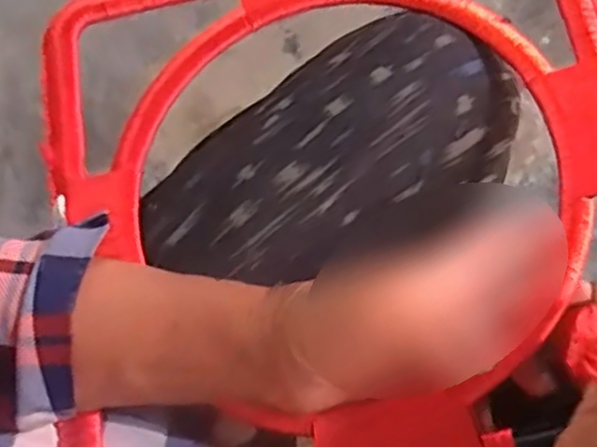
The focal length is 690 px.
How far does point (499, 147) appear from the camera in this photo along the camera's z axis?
41.1 cm

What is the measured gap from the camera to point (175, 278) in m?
0.340

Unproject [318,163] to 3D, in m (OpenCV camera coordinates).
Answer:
(0.012, -0.033, 0.383)

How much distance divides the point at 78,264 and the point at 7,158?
61.4 cm

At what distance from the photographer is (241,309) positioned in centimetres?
31.9

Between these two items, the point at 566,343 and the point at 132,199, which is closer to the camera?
the point at 566,343

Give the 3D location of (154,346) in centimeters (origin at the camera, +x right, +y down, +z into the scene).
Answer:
(-6.6, 5.8, 32.7)

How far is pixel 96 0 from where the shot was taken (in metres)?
0.454

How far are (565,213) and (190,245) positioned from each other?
0.678 ft

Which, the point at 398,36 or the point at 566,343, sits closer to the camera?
the point at 566,343

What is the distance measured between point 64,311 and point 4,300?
1.14 inches

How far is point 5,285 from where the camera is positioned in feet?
1.064

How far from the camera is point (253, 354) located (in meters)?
0.314

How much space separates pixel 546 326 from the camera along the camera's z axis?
341 millimetres

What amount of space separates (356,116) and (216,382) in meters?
0.164

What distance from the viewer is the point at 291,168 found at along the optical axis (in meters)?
0.383

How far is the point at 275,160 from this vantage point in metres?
0.386

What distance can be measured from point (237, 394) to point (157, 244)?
10.5 cm

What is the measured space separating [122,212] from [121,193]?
0.011m

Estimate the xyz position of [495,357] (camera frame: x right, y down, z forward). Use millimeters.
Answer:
(102, 70, 346)
